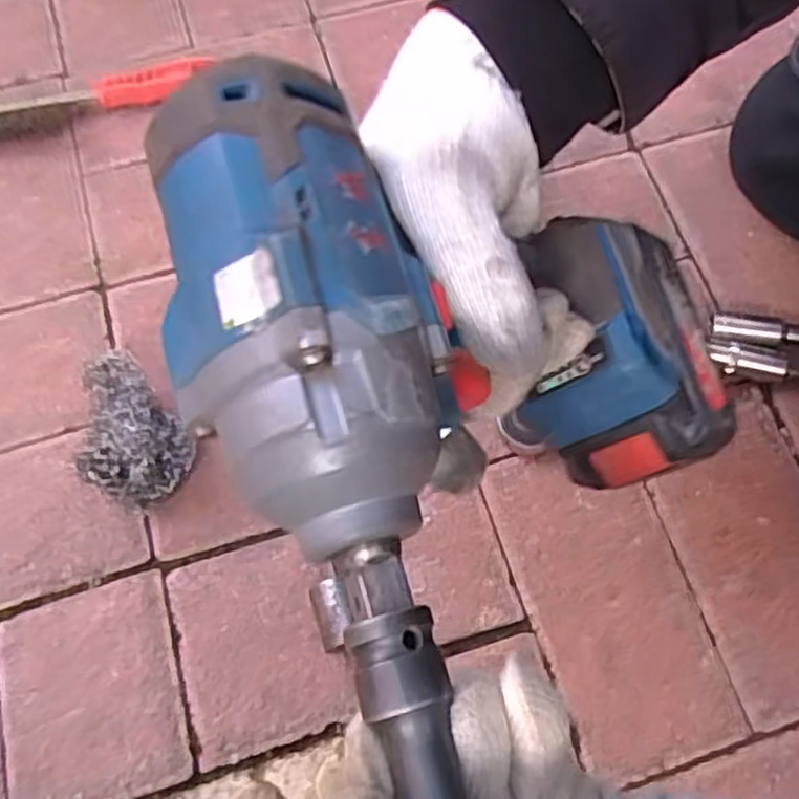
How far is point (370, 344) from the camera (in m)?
0.25
